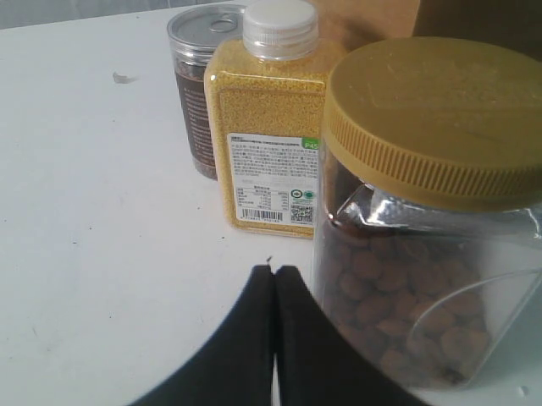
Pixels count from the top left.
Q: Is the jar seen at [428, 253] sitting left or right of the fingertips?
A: right
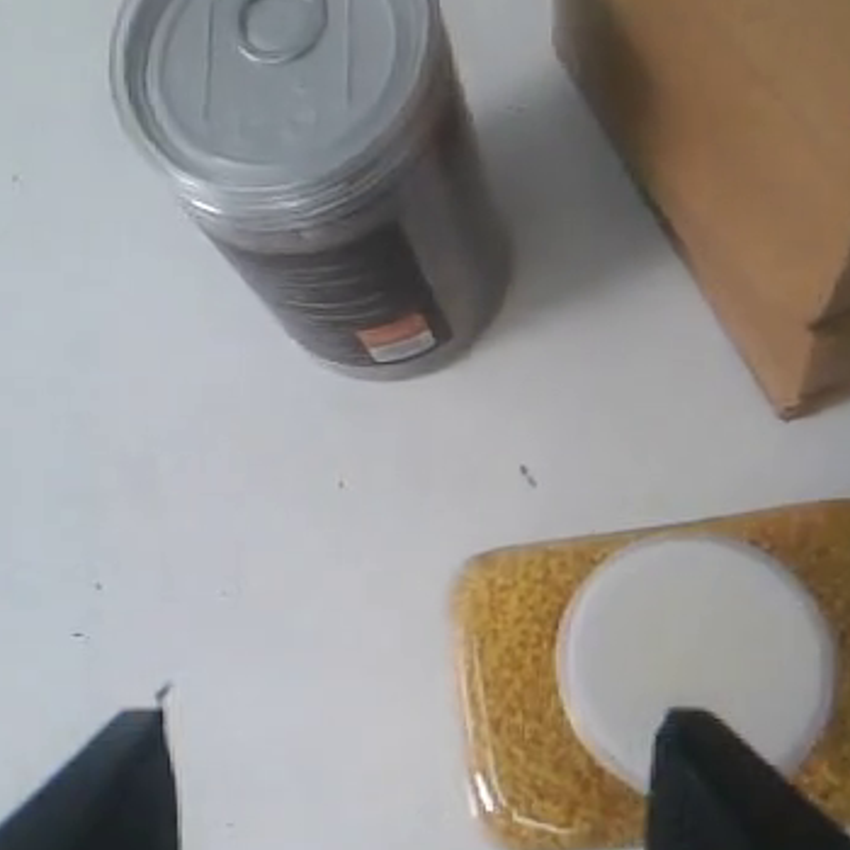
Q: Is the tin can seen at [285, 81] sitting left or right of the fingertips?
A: left
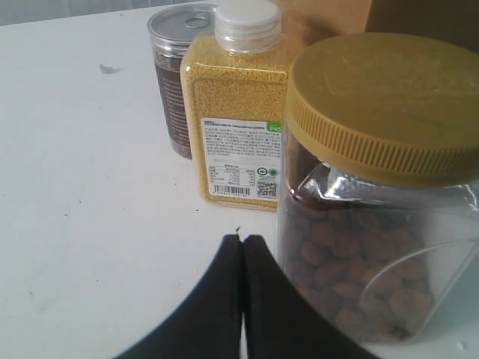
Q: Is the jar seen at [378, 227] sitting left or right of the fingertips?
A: right
